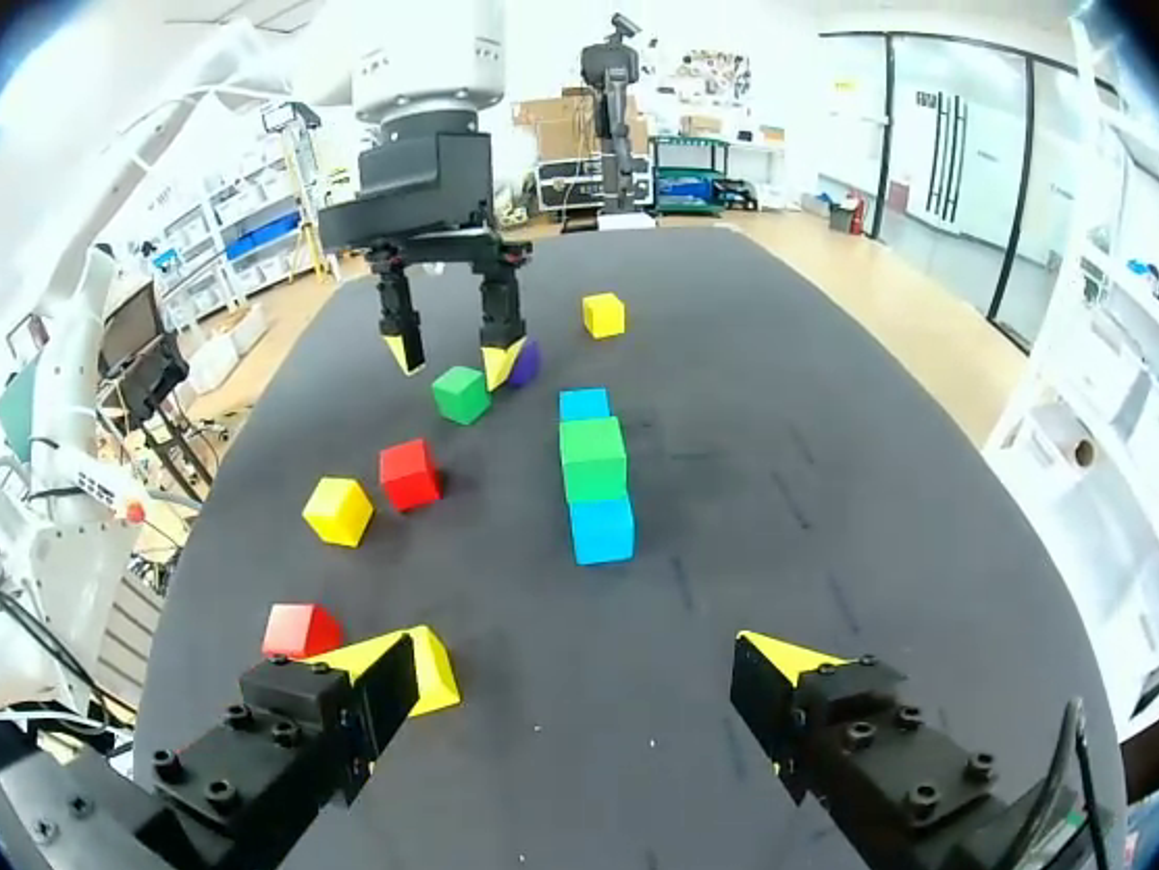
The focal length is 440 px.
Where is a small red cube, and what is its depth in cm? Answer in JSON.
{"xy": [406, 473], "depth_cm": 24.7}
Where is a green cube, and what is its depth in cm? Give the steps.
Location: (591, 446)
Edges: (589, 419), (597, 499)
Apparent size = sqrt((597 - 589)**2 + (499 - 419)**2) = 80 px
Real size ~ 4.0 cm
Distance = focal length * real size / apparent size = 440 * 4.0 / 80 = 22.0 cm
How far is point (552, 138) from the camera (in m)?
2.798
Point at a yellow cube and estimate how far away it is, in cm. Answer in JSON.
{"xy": [338, 510], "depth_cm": 22.9}
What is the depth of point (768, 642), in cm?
9.2
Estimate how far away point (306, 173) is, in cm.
270.6
